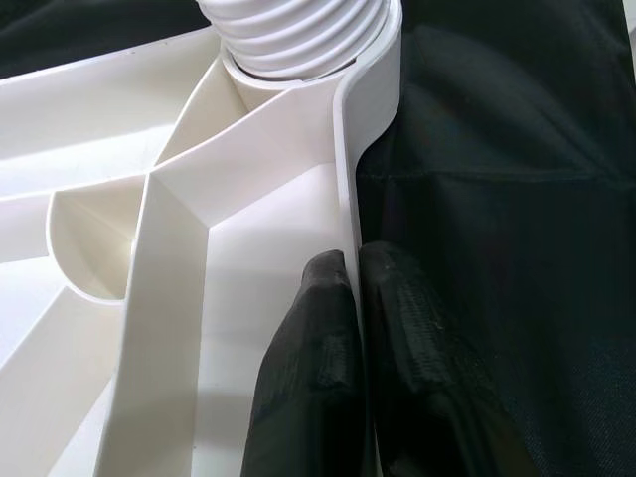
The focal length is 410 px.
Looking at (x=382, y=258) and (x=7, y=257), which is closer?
(x=382, y=258)

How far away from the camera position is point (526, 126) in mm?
137

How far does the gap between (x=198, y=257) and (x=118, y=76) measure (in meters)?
0.087

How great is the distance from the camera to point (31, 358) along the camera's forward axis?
5.06 inches

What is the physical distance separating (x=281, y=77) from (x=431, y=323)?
0.088 meters

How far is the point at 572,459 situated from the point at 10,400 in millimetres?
158

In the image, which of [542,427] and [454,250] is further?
[454,250]

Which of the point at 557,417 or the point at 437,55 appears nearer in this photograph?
the point at 557,417

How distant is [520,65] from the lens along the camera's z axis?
0.490ft

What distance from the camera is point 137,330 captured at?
0.361ft

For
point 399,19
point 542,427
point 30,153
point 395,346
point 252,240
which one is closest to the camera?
point 395,346

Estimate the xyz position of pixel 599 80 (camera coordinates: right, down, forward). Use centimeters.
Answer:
(9.6, -5.4, 13.8)

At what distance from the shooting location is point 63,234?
144 millimetres

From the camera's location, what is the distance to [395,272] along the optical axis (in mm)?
73

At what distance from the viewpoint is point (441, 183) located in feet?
0.445

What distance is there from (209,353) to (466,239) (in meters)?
0.092

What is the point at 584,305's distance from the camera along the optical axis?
10.8 centimetres

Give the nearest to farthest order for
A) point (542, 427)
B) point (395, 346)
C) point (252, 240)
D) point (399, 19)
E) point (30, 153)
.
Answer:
1. point (395, 346)
2. point (542, 427)
3. point (399, 19)
4. point (252, 240)
5. point (30, 153)

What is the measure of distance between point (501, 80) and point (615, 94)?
0.119 ft

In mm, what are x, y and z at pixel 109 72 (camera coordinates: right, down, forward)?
(-89, -69, 167)

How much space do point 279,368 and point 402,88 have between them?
13.2 centimetres

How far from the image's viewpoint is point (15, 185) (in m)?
0.213

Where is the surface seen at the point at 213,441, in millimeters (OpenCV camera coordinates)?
(-33, 61, 121)
